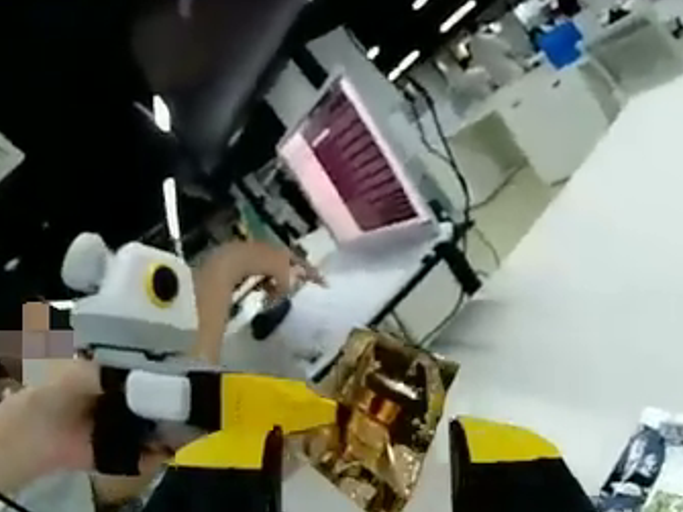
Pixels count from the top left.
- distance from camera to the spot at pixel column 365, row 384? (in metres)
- roughly 0.159 m
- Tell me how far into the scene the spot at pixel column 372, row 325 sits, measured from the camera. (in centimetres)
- roughly 49.7 cm
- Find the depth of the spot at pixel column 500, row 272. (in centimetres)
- roughly 65.8 cm
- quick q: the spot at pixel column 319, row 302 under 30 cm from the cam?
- nope
